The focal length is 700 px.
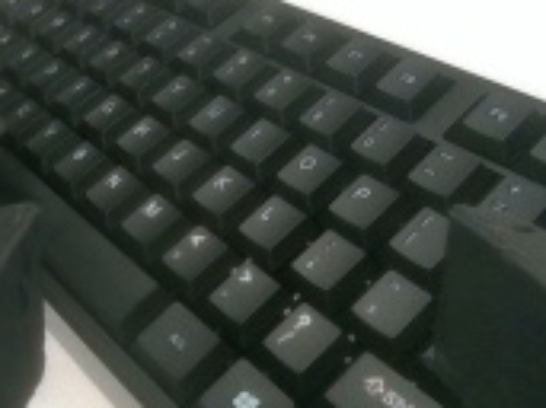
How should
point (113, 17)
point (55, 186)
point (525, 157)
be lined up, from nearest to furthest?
point (525, 157) → point (55, 186) → point (113, 17)

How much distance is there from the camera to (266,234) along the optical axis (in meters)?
0.18

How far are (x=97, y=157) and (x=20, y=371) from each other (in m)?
0.14

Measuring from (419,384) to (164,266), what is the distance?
6.9 centimetres

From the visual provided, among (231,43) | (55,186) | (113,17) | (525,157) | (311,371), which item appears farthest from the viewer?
(113,17)

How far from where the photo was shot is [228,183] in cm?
19.2

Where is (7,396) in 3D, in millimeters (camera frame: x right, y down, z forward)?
(-31, 23, 77)

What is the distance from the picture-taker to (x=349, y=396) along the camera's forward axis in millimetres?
148

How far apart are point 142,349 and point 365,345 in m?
0.05

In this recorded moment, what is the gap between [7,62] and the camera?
25.5 cm

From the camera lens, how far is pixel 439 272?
164mm

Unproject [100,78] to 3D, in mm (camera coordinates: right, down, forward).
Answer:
(-61, -45, 240)

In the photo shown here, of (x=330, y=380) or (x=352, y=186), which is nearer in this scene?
(x=330, y=380)

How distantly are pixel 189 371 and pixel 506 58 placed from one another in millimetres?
148

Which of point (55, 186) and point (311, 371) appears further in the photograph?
point (55, 186)

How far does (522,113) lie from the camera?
0.613 ft

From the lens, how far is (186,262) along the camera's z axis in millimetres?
178

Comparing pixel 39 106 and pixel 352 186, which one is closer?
pixel 352 186

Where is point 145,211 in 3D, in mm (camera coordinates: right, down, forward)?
(-36, 2, 192)

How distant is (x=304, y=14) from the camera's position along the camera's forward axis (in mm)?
236

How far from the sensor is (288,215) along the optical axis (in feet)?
0.59

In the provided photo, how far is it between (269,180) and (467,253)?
0.10 meters

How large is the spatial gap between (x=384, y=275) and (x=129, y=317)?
0.207 ft
